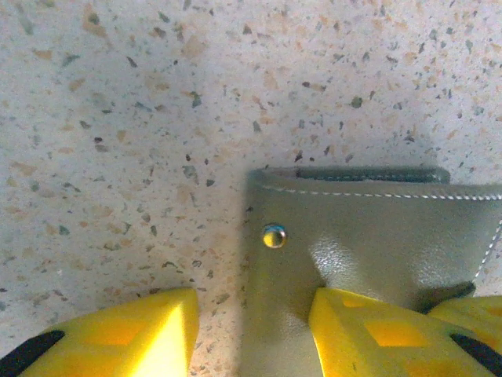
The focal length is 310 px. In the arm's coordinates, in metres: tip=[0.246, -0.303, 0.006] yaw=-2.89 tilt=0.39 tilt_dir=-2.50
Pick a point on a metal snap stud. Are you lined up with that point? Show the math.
Metal snap stud: at (274, 236)
Spot straight below the gripper: (255, 300)
Offset right in the image ≈ 0.002 m
Offset up in the image ≈ 0.025 m
Image right, in the arm's axes = (cos(yaw), sin(yaw)) = (cos(-2.89), sin(-2.89)) = (-0.969, -0.249)
Image up, in the arm's axes = (-sin(yaw), cos(yaw)) = (0.249, -0.969)
Move = offset right · image right + offset up · image up = 0.002 · (-0.969, -0.249) + 0.025 · (0.249, -0.969) = (0.004, -0.025) m
Target = tip + move = (0.246, -0.303) + (0.004, -0.025) = (0.250, -0.328) m
Distance to move = √(0.004² + (-0.025)²) = 0.025 m
Lined up (within 0.02 m)? 0.025 ≥ 0.02, so no
